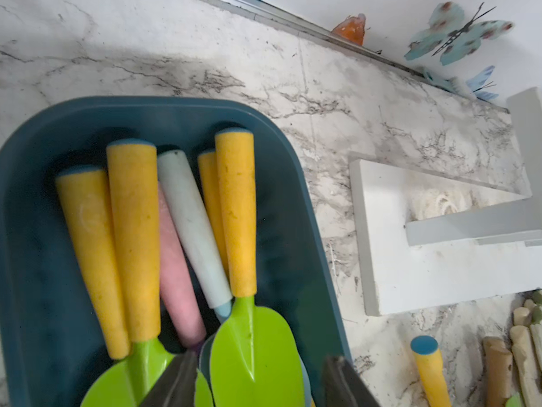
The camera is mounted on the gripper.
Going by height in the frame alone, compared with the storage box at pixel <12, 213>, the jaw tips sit lower.
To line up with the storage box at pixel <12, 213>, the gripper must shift left.
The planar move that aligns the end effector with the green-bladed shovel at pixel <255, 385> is 0.2 centimetres to the left and 10.0 centimetres down.
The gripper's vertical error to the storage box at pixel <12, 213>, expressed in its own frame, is 2.7 centimetres up.
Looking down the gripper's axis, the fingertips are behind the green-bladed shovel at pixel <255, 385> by 6.0 centimetres.
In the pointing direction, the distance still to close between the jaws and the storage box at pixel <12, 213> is 4.7 centimetres.
